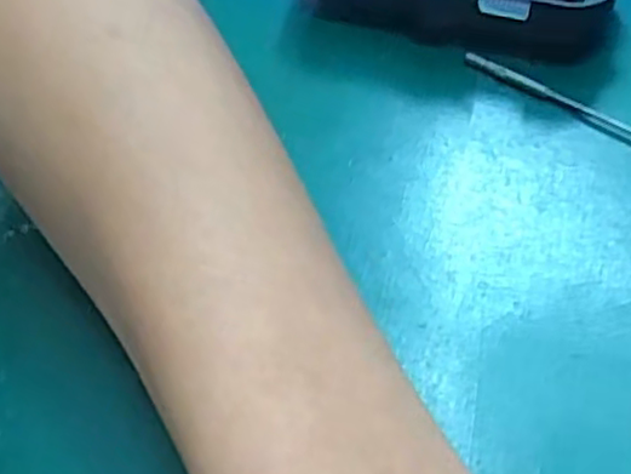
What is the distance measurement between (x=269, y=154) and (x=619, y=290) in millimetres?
94

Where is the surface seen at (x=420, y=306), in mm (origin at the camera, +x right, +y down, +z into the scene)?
(27, 18, 209)

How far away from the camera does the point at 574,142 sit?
23.5cm

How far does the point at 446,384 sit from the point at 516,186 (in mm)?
65

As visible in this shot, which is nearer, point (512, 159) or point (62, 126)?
point (62, 126)

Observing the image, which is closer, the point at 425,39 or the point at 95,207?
the point at 95,207

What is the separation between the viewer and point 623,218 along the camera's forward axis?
21.6cm

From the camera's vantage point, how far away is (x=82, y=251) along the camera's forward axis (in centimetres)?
19.2

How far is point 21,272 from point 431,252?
11.2 cm

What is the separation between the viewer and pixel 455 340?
202mm

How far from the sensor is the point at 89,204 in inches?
7.23

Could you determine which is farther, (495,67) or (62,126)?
(495,67)

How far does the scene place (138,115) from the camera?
184 mm

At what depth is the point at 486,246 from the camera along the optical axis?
8.55 inches

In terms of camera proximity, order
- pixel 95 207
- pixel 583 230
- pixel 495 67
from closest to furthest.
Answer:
pixel 95 207
pixel 583 230
pixel 495 67

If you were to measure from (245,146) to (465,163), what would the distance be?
0.075 metres

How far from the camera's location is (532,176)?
0.751 ft

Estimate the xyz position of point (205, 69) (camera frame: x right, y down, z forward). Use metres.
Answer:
(-0.026, -0.040, 0.201)

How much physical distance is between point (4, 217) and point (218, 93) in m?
0.085

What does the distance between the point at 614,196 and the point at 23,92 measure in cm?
15.5

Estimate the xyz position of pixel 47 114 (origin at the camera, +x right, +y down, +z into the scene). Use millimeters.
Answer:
(-61, -28, 192)

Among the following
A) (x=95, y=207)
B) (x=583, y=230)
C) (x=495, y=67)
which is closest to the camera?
(x=95, y=207)

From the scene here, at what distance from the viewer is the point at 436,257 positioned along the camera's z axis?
0.216 m
